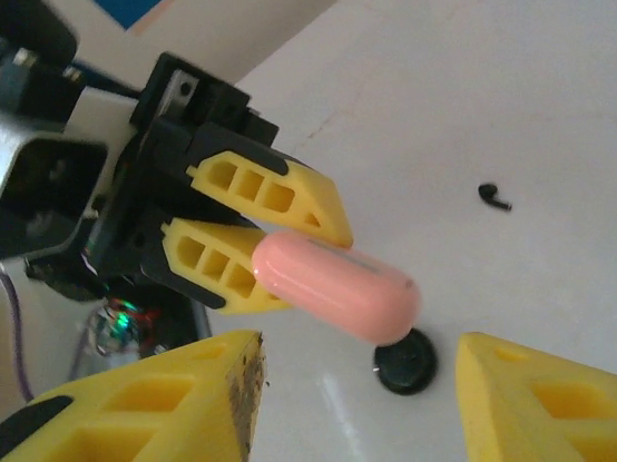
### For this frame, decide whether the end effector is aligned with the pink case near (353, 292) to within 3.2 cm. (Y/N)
Y

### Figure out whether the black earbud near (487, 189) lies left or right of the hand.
Confirmed: right.

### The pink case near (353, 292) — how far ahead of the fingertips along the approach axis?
Around 4.0 cm to go.

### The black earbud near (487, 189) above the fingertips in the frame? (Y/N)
Y.

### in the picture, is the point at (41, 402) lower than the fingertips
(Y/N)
Y.

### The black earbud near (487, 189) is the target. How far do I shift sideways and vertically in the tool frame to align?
It's 10.9 cm right and 8.8 cm down in the gripper's frame.

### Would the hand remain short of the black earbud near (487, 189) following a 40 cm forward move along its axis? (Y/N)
N

